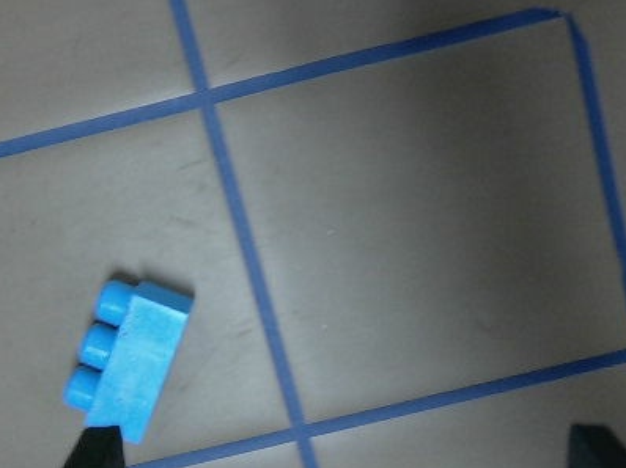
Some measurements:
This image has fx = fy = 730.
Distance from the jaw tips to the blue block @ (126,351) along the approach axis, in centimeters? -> 28.8 centimeters.
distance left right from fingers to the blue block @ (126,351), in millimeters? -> Best guess: 119 millimeters to the left.
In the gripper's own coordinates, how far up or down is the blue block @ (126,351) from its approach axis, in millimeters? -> Go 85 millimeters down.
